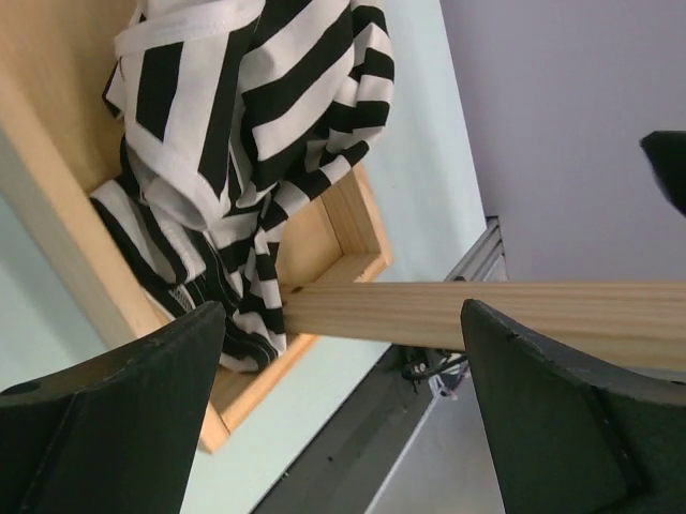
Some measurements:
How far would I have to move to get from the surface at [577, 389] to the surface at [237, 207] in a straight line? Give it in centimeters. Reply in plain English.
Measured in 3D, the distance from the surface at [577, 389] to the surface at [237, 207] is 24.0 cm.
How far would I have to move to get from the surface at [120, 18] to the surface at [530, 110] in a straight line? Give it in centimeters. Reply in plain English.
Measured in 3D, the distance from the surface at [120, 18] to the surface at [530, 110] is 62.4 cm.
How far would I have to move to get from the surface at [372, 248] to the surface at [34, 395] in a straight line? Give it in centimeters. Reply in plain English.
Measured in 3D, the distance from the surface at [372, 248] to the surface at [34, 395] is 33.6 cm.
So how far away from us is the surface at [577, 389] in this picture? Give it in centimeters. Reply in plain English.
The surface at [577, 389] has a depth from the camera of 7.5 cm.
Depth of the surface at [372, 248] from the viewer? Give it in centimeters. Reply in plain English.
Seen from the camera, the surface at [372, 248] lies at a depth of 39.4 cm.
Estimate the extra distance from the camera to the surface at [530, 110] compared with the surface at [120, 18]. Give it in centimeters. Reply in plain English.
From the viewpoint, the surface at [530, 110] is farther than the surface at [120, 18] by approximately 42.9 cm.
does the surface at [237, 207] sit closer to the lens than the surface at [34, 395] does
Nope.
